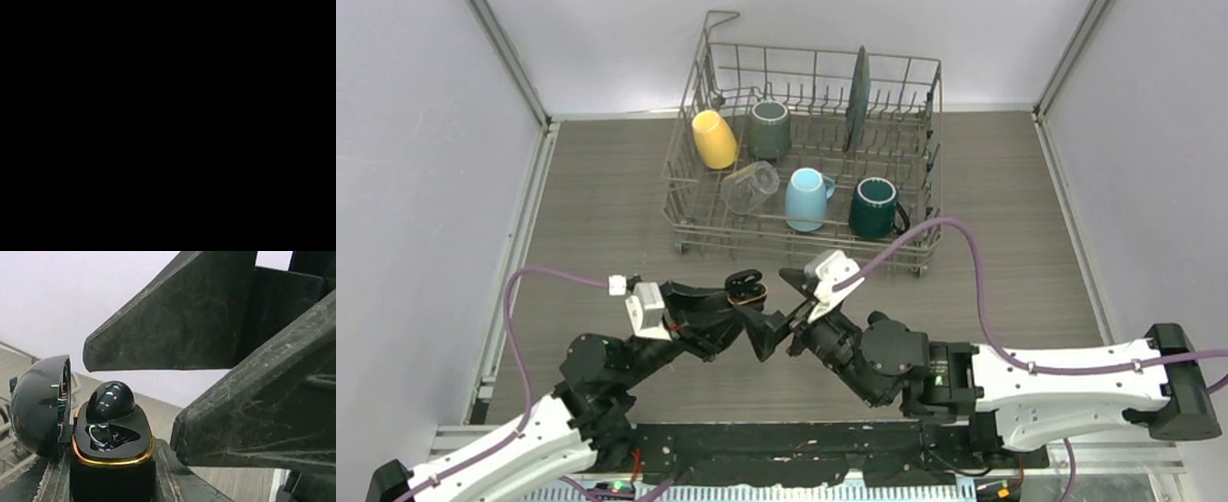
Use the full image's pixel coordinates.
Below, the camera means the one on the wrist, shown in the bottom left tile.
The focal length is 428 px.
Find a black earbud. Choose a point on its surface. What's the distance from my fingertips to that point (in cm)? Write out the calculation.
Where the fingertips would meet: pixel (112, 446), depth: about 14.9 cm
Black earbud: pixel (111, 399), depth: about 13.4 cm
Ahead = object depth - fingertip depth = 13.4 - 14.9 = -1.5 cm
Right of the fingertips: about 0.0 cm
Down from the fingertips: about -1.7 cm
Total distance = sqrt(ahead^2 + right^2 + down^2) = sqrt((-1.5)^2 + 0.0^2 + (-1.7)^2) = 2.3 cm
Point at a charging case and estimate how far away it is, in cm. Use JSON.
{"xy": [112, 477], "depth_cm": 11.3}
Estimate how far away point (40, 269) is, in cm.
87.4
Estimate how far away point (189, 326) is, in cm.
18.8
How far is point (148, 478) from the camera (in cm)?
11.7
